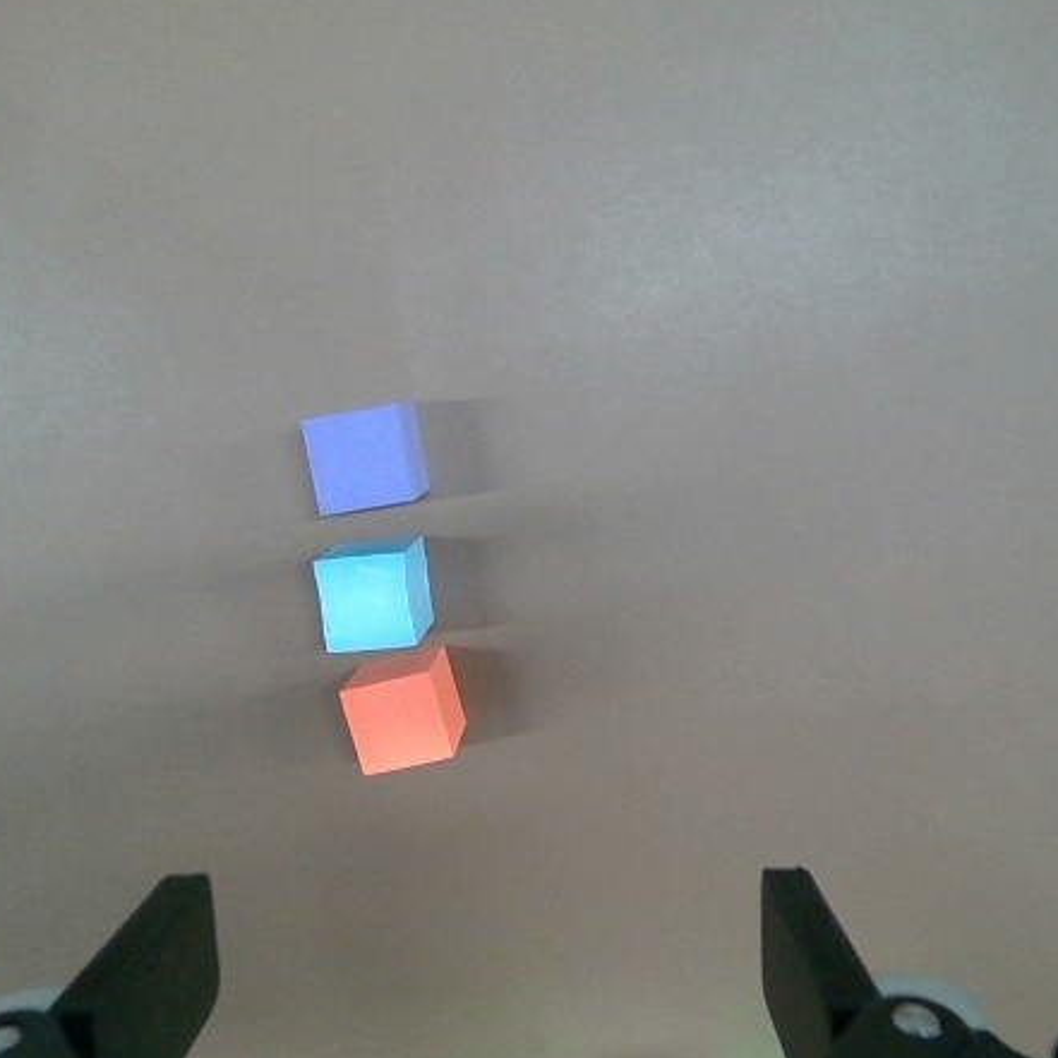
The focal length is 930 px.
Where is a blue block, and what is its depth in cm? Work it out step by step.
Position in the image: (377, 598)
Endpoints: (320, 602), (427, 589)
Size in the image = sqrt((427 - 320)^2 + (602 - 589)^2) = 108 px
Real size: about 6.8 cm
Distance = focal length * real size / size in the image = 930 * 6.8 / 108 = 58.6 cm
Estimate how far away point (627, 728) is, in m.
0.656
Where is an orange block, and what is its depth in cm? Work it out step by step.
Position in the image: (404, 711)
Endpoints: (349, 725), (459, 697)
Size in the image = sqrt((459 - 349)^2 + (725 - 697)^2) = 114 px
Real size: about 7.3 cm
Distance = focal length * real size / size in the image = 930 * 7.3 / 114 = 59.6 cm
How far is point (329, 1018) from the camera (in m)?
0.717
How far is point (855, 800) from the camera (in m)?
0.656
